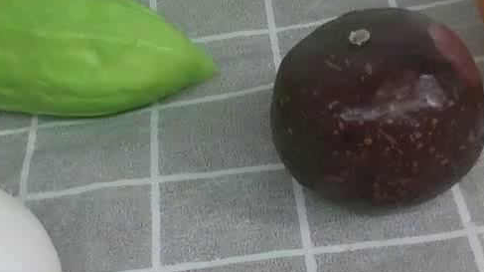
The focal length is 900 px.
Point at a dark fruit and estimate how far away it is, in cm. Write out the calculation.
Pixel: (380, 84)
Edges: (371, 9), (383, 209)
Span in pixels = √((383 - 371)² + (209 - 9)²) = 200 px
Actual span ≈ 6.1 cm
Depth = focal length · actual span / span in pixels = 900 · 6.1 / 200 = 27.4 cm
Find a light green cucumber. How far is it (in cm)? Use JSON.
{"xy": [62, 51], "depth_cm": 31.5}
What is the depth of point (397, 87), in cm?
25.5
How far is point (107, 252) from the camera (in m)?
0.29
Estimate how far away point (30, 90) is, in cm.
32.6
